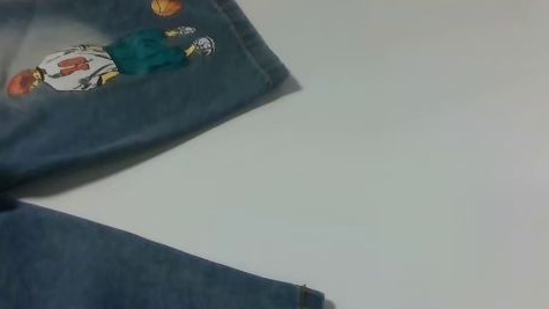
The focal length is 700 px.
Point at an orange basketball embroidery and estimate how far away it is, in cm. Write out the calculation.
Location: (164, 6)
Edges: (151, 6), (180, 6)
Span in the image = 180 - 151 = 29 px
Actual span ~ 2.5 cm
Depth = focal length * actual span / span in the image = 700 * 2.5 / 29 = 60.3 cm
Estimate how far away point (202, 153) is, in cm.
51.0
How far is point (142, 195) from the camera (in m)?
0.482
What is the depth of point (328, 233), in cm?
46.5
